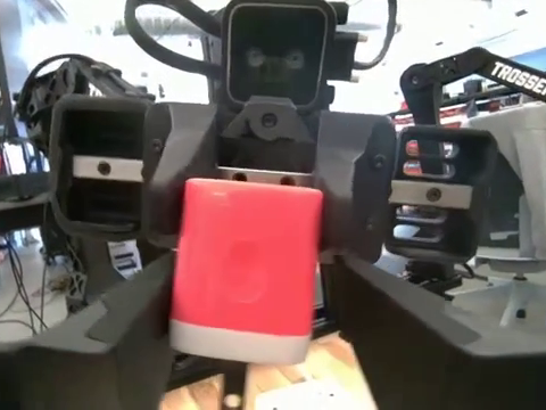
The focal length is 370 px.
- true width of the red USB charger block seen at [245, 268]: 3.3 cm
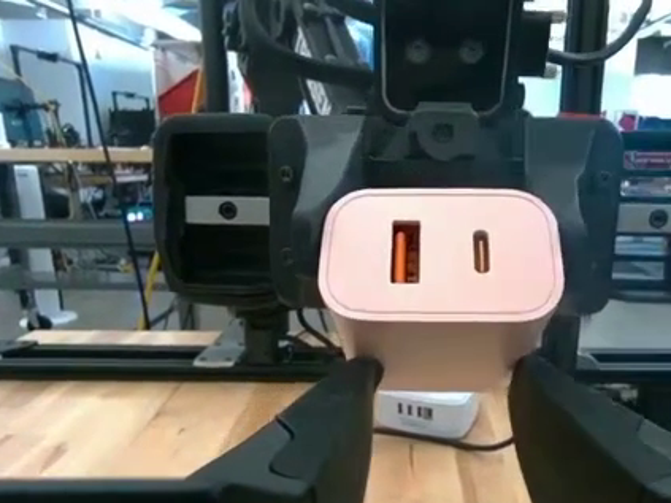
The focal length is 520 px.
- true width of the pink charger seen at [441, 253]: 4.4 cm
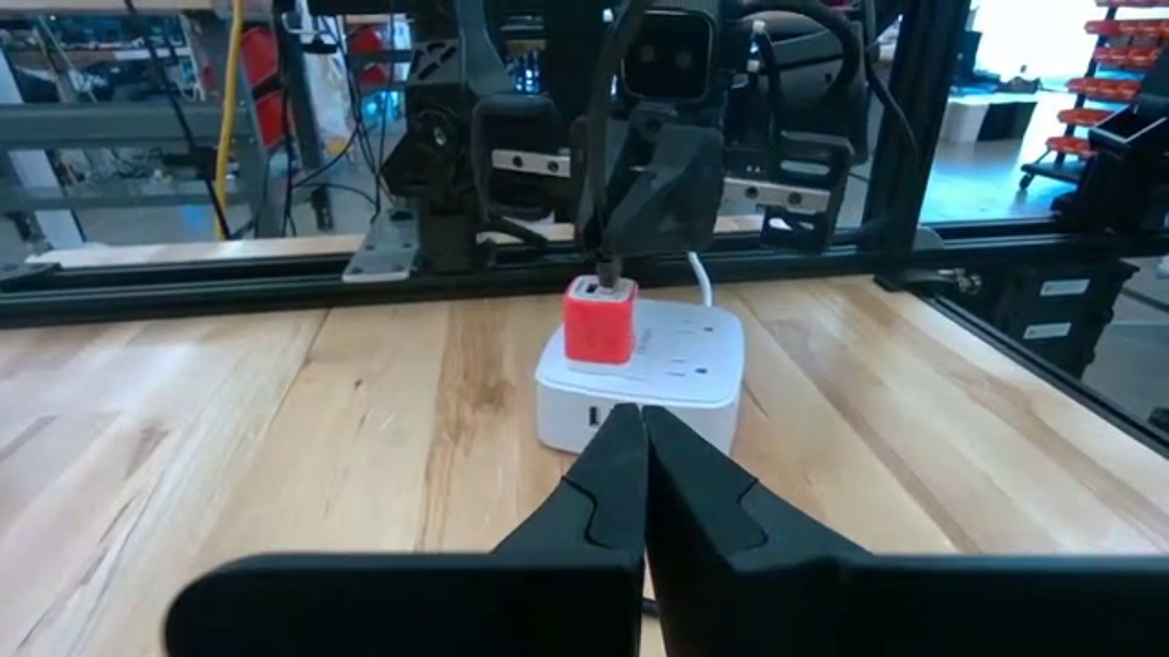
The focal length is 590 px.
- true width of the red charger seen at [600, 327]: 3.3 cm
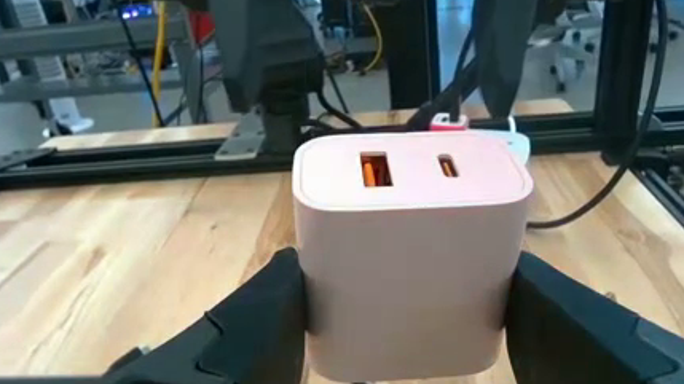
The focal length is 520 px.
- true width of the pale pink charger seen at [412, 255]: 4.0 cm
